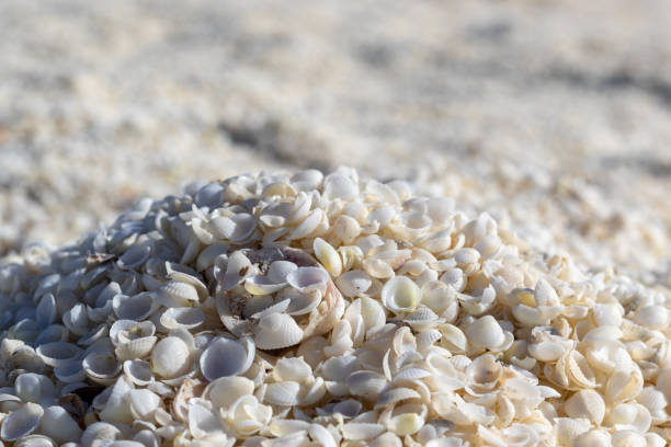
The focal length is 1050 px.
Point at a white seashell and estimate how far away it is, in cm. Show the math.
Position in the image: (226, 358)
Endpoints: (201, 366), (254, 350)
Size in pixels = sqrt((254 - 201)**2 + (366 - 350)**2) = 55 px
True size ~ 1.2 cm
Depth = focal length * true size / size in pixels = 1050 * 1.2 / 55 = 22.9 cm
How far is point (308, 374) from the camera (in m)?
0.224
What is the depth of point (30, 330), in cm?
25.4
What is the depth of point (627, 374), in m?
0.235
